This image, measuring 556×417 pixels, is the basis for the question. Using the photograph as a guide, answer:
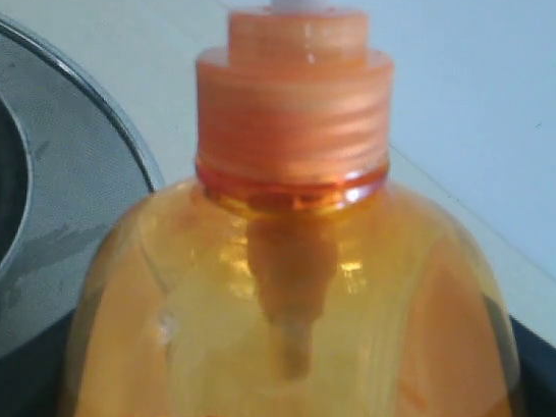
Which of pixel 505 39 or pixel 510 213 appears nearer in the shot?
pixel 505 39

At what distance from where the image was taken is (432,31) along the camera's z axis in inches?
13.26

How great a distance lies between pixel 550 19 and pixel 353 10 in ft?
0.415

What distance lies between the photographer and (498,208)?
417mm

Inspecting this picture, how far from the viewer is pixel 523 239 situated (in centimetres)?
42.9

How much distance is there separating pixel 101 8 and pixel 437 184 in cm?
29.3

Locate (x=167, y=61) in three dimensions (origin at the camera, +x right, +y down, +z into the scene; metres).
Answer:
(-0.076, -0.100, 0.342)

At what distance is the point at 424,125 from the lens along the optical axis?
0.392 metres

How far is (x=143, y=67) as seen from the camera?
32.8cm

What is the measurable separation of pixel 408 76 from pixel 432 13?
0.168 ft

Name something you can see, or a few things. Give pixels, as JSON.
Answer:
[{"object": "bottle", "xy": [297, 301]}, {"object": "orange collar", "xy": [294, 106]}]

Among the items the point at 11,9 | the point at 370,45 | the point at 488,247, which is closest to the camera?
the point at 11,9

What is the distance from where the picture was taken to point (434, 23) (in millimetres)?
333

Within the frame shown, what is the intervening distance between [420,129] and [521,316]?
16.8 cm

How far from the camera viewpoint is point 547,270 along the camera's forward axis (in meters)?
0.442

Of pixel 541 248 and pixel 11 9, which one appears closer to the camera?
pixel 11 9

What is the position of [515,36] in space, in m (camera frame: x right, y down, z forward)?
(0.154, -0.112, 0.316)

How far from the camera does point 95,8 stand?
332 mm
